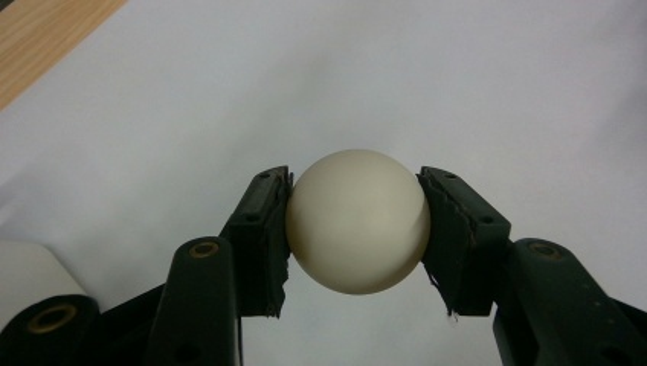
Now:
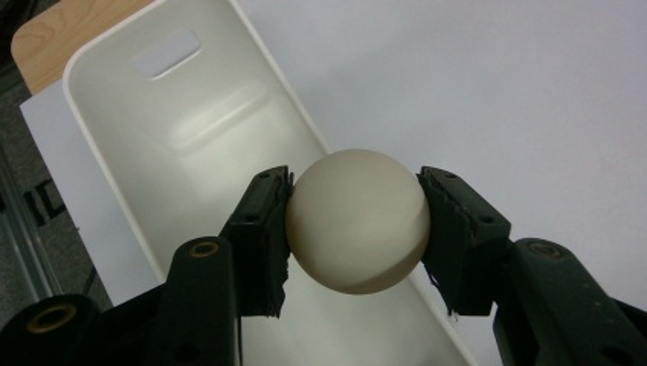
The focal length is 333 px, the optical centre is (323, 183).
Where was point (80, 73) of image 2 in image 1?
out of view
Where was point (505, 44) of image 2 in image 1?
[290, 156]
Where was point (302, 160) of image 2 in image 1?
hidden
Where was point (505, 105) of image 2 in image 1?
hidden
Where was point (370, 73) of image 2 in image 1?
[161, 212]
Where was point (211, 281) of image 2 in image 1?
on the gripper
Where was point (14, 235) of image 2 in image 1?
out of view
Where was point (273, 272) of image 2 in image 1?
on the gripper
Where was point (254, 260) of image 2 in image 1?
on the gripper
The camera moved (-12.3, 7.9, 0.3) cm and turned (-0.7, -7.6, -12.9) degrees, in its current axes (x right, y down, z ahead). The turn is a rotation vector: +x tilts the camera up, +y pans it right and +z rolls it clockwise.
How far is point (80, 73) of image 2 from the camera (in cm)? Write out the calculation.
In image 1: out of view, so can't triangulate
Estimated depth: about 17.2 cm
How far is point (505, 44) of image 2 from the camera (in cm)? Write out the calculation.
In image 1: (290, 156)
Lens distortion: small
With the camera's turn undone = (290, 156) rotated by (0.7, 7.6, 12.9) degrees = (341, 150)
Disparity in x = 341 - 505 = -164 px
Pixels from centre = 341 - 323 = 18 px
Depth = (focal length * move right - pixels from centre * move ahead) / disparity = (333 * (-12.3) - 18 * 0.3) / (-164) = (-4095.9 - 5.4) / (-164) = -4101.3 / (-164) = 25.0 cm
